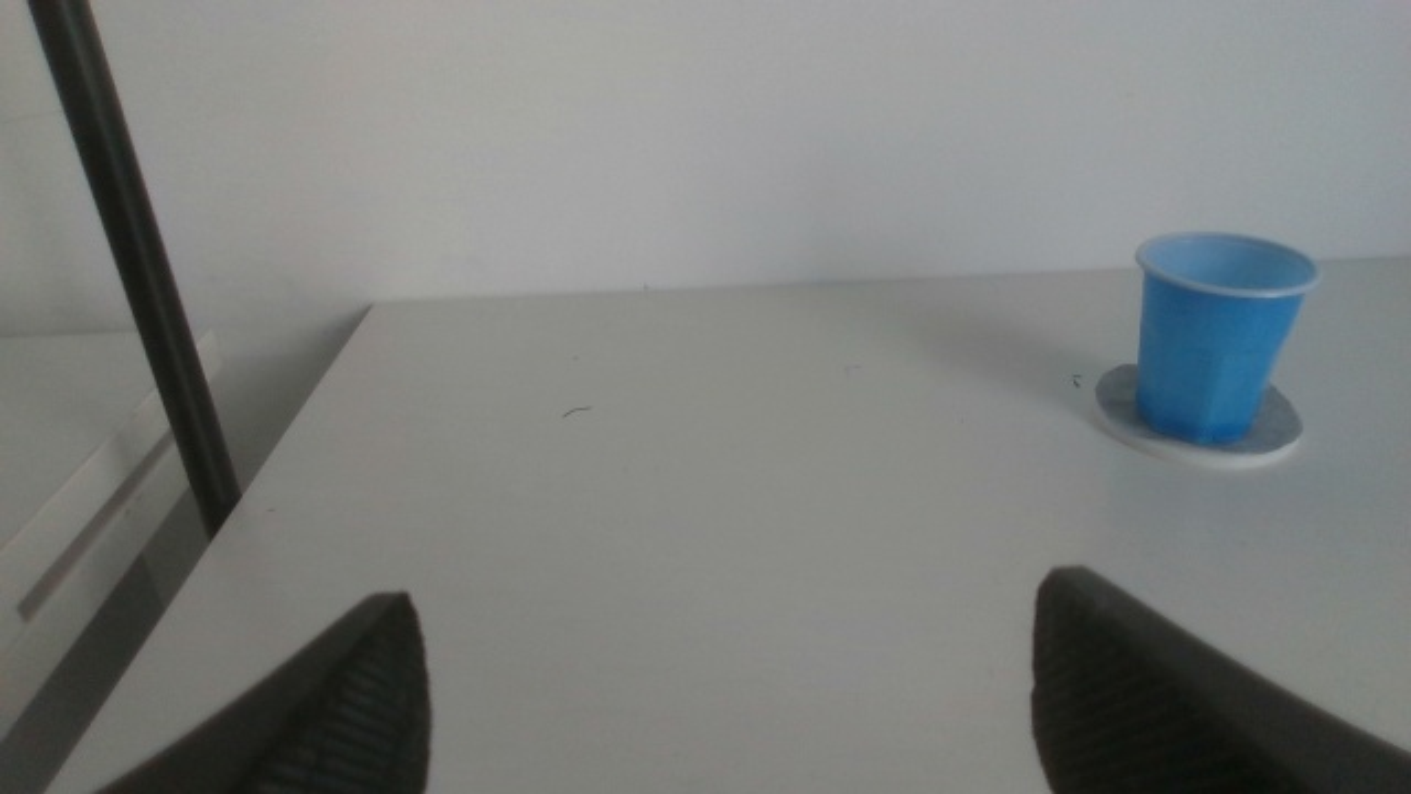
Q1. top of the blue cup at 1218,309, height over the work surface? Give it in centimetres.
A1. 8.7 cm

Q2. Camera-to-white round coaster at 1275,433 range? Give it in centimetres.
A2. 46.2 cm

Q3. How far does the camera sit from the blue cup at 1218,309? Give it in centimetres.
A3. 42.1 cm

